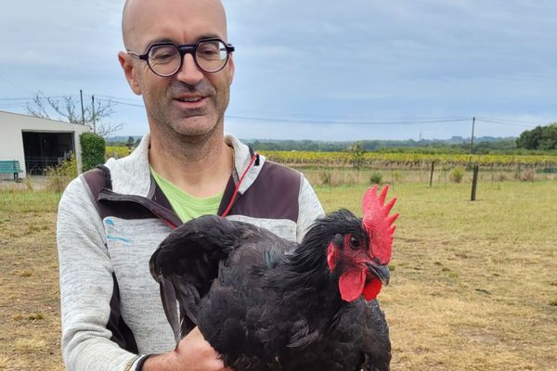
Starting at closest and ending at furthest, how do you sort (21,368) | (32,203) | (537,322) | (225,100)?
1. (225,100)
2. (21,368)
3. (537,322)
4. (32,203)

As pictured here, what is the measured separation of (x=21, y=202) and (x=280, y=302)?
19.8 meters

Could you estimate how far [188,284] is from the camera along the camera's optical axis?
2.35 m

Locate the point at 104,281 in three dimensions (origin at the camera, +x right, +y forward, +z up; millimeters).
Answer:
(-804, 2287, -444)

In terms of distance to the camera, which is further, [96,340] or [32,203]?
[32,203]

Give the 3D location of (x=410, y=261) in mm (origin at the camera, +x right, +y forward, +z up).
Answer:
(3095, 11586, -1770)

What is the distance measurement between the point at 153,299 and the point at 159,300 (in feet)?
0.09

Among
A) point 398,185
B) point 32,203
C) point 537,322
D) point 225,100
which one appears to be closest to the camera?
point 225,100

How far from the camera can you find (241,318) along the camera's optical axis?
1984mm

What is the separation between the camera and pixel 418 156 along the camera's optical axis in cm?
6297

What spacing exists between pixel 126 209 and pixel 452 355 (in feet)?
19.2

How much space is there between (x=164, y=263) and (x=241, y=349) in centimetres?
58

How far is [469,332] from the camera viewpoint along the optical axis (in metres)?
7.61

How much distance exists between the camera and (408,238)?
14.0 m

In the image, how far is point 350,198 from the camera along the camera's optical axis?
73.9ft

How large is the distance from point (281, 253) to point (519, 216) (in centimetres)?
1839

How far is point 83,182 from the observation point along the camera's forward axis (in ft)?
8.01

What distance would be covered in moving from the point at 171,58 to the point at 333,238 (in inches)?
45.9

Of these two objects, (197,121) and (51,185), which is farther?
(51,185)

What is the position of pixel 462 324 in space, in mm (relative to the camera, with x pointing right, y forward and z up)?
(2939, 7898, -2214)

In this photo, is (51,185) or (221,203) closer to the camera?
(221,203)

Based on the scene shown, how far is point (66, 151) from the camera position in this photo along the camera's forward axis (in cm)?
4375

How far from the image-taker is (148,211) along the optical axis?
96.7 inches
